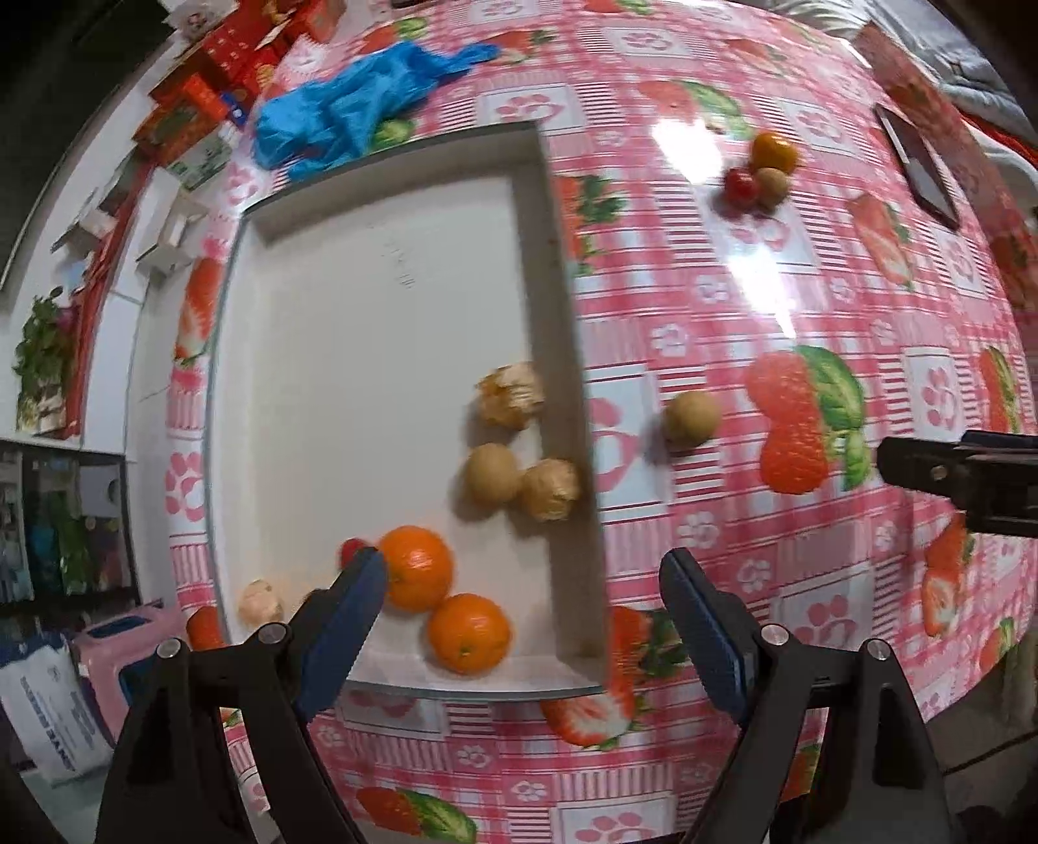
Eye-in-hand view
After a quarter turn clockwise of the image, which of the small red fruit at column 740, row 186 or the peeled fruit at column 492, row 467 lies closer to the right edge? the small red fruit
Suppose the peeled fruit at column 492, row 467 stays put and the small red fruit at column 740, row 186 gets nudged toward it. Seen from the camera, does the small red fruit at column 740, row 186 slide right or left? left
After rotating the photo 90 degrees clockwise, is the orange fruit at column 420, row 561 lower or higher than the small red fruit at column 740, row 186? higher
